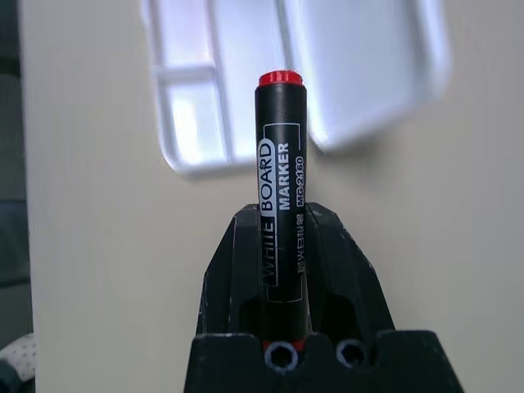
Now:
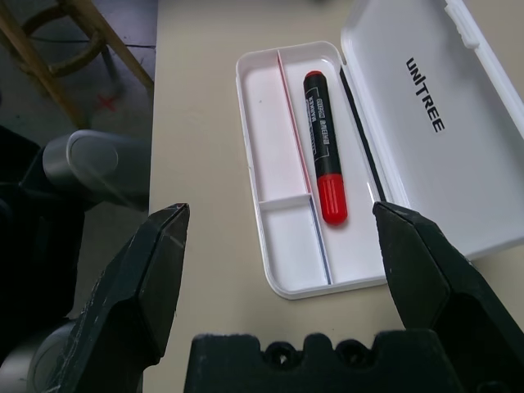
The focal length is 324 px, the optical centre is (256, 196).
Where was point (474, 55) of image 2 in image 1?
out of view
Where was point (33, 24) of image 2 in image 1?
out of view
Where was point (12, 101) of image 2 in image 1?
out of view
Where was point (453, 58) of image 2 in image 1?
out of view
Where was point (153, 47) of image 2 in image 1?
out of view
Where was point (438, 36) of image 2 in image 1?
out of view
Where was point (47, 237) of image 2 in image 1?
out of view
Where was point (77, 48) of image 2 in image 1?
out of view
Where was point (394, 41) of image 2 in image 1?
out of view
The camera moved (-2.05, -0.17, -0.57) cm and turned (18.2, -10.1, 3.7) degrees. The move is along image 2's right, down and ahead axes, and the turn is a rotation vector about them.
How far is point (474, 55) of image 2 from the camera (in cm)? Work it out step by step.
Match in image 1: out of view, so can't triangulate
Estimated depth ≈ 15.4 cm
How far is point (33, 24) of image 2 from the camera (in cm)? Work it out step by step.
Match in image 1: out of view, so can't triangulate
Estimated depth ≈ 122.1 cm
